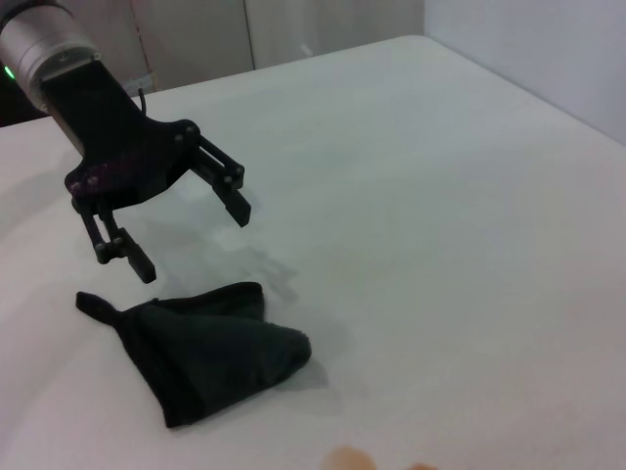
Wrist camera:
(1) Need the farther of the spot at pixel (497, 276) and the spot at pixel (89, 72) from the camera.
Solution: The spot at pixel (497, 276)
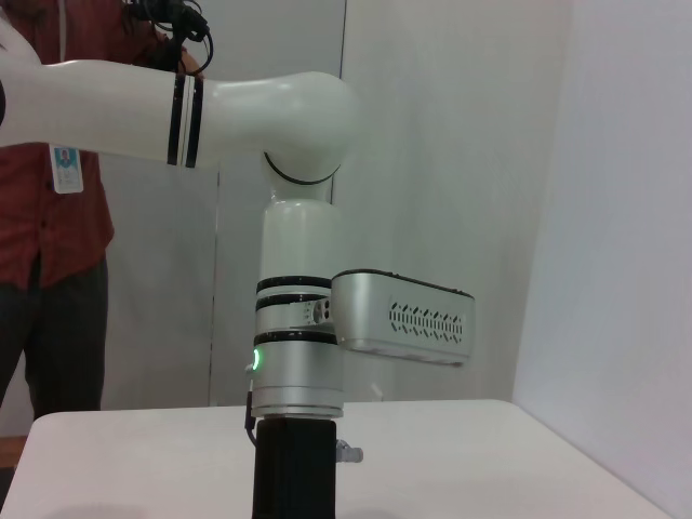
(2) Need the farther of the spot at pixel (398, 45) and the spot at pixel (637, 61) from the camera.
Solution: The spot at pixel (398, 45)
